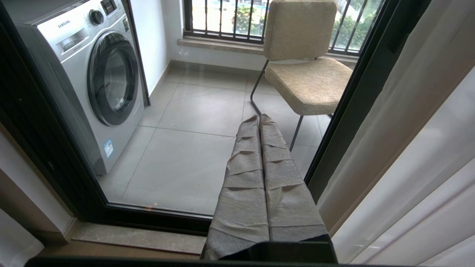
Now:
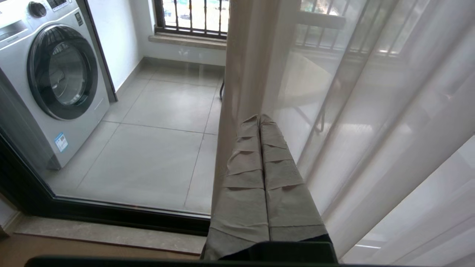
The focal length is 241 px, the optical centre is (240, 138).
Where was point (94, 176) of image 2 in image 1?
[139, 182]
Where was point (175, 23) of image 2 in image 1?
[204, 27]
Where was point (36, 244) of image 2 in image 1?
[94, 250]
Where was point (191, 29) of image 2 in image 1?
[220, 33]
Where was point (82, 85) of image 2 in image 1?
[125, 90]
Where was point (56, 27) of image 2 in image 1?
[109, 34]
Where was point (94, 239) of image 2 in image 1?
[150, 246]
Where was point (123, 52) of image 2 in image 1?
[155, 56]
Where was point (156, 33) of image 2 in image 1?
[184, 37]
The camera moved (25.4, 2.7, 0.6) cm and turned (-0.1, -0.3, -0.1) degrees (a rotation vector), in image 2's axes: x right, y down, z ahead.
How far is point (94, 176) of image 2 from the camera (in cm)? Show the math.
Same point in image 1: (139, 182)
Lens distortion: small
Without the rotation = (139, 182) rotated by (0.1, 0.3, 0.1) degrees = (140, 181)
Shift in x = 140 − 94 = 46 px
Pixels from centre = 140 − 240 = -100 px
Depth = (focal length × move right − pixels from centre × move ahead) / shift = (241 × 25.4 − (-100) × 0.6) / 46 = (6121.4 − (-60)) / 46 = 6181.4 / 46 = 134.4 cm
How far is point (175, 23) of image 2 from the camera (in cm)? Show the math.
Same point in image 1: (204, 27)
Lens distortion: small
Without the rotation = (204, 27) rotated by (0.1, 0.3, 0.1) degrees = (205, 27)
Shift in x = 205 − 175 = 30 px
Pixels from centre = 205 − 240 = -35 px
Depth = (focal length × move right − pixels from centre × move ahead) / shift = (241 × 25.4 − (-35) × 0.6) / 30 = (6121.4 − (-21)) / 30 = 6142.4 / 30 = 204.7 cm
